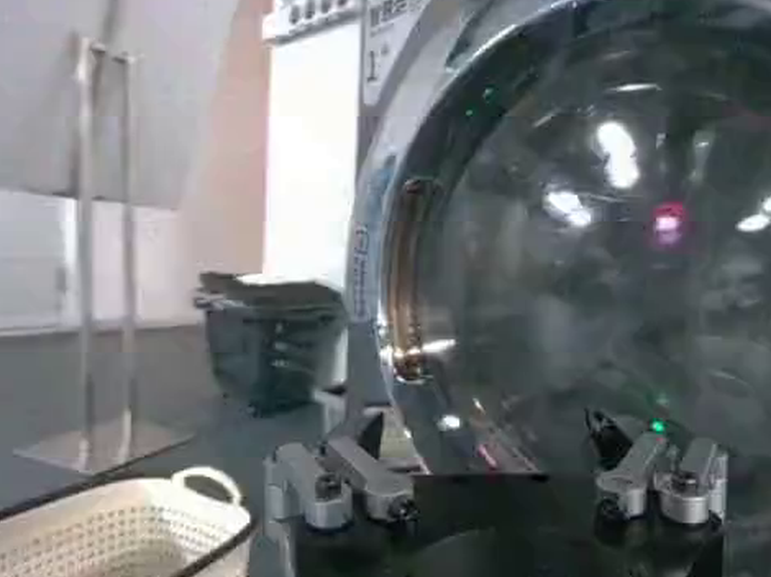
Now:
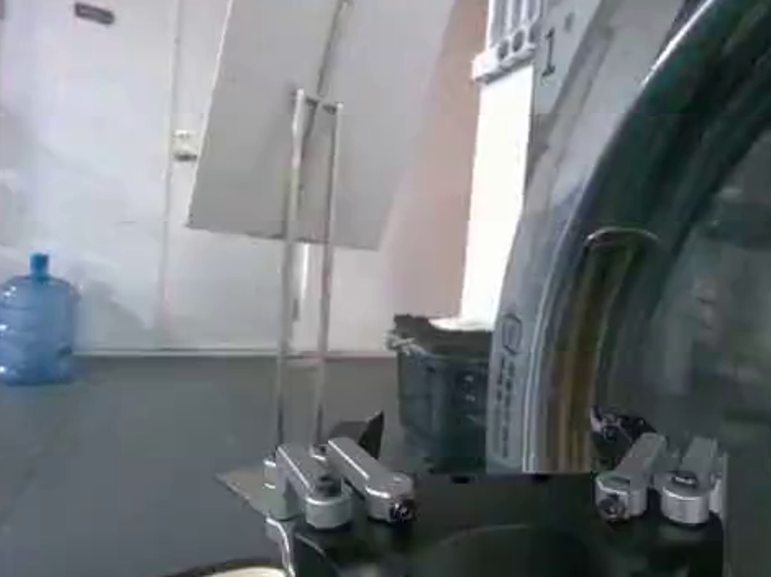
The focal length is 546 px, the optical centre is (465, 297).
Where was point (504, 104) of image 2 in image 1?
[296, 67]
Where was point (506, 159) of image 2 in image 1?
[302, 120]
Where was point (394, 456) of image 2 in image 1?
[212, 411]
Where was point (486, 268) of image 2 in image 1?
[288, 224]
